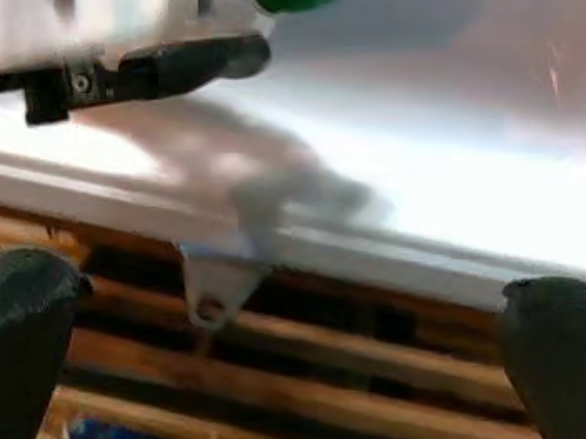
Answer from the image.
<question>Taking 15 centimeters as the threshold, is the surface at x=418, y=276 beyond it from the camera? Answer yes or no.</question>
<answer>Yes</answer>
<question>Estimate the true distance between the surface at x=558, y=273 and the surface at x=50, y=44.</question>
<answer>22.5 centimeters</answer>
<question>The surface at x=418, y=276 is how far from the surface at x=268, y=163?</question>
<answer>8.4 centimeters</answer>
<question>Tell me the distance between the surface at x=480, y=243 and the surface at x=385, y=426.</question>
<answer>8.7 centimeters</answer>
<question>Is the surface at x=480, y=243 set back farther from the camera than the surface at x=50, y=44? Answer yes or no.</question>
<answer>Yes</answer>
<question>Along the viewing direction, how far away is the surface at x=558, y=273?</question>
<answer>28.8 centimeters</answer>
<question>What distance is the surface at x=385, y=426 from the camera at?</question>
<answer>28.5 centimeters</answer>
<question>Checking: how far is the surface at x=387, y=173 from my camera right now?</question>
<answer>31.9 centimeters</answer>
